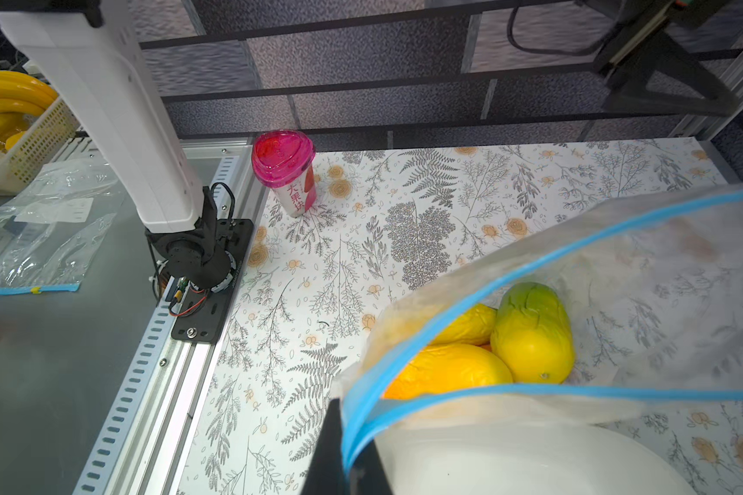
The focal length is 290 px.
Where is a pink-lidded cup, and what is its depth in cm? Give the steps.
Location: (285, 170)
Edge pixels: (255, 174), (313, 172)
Size in pixels = √((313 - 255)² + (174 - 172)²) = 58 px
Real size ≈ 8.7 cm
Depth = focal length · real size / size in pixels = 290 · 8.7 / 58 = 43.5 cm
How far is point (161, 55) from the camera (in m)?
0.510
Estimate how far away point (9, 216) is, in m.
0.600
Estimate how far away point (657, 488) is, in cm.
22.7
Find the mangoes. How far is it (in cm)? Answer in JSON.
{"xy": [534, 333], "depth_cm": 25.8}
